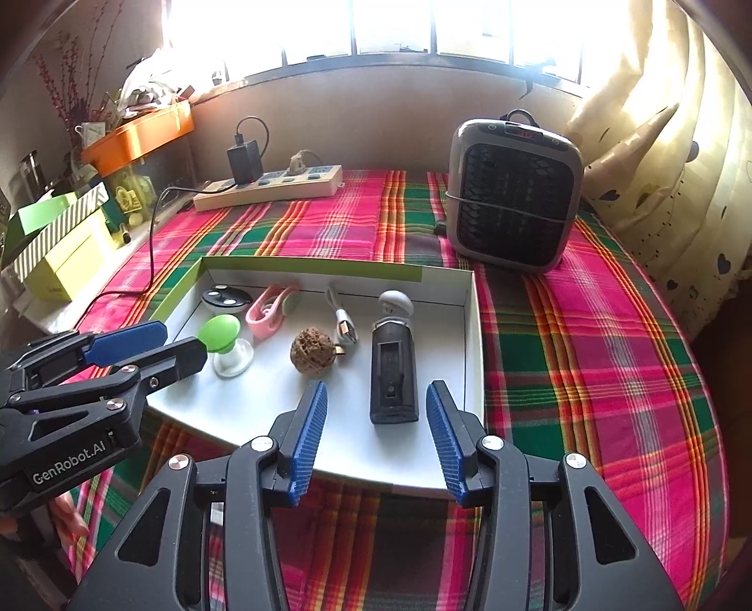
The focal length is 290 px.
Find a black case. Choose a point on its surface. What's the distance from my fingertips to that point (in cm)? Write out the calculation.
Where the fingertips would meet: pixel (376, 395), depth ≈ 12.9 cm
Black case: pixel (393, 381), depth ≈ 15.7 cm
Forward = object depth - fingertip depth = 15.7 - 12.9 = 2.8 cm
Right of the fingertips ≈ 0.9 cm
Down from the fingertips ≈ 0.0 cm
Total distance = √(forward² + right² + down²) = √(2.8² + 0.9² + 0.0²) = 2.9 cm
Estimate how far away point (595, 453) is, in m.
0.13
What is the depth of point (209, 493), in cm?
6.2
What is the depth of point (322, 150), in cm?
48.5
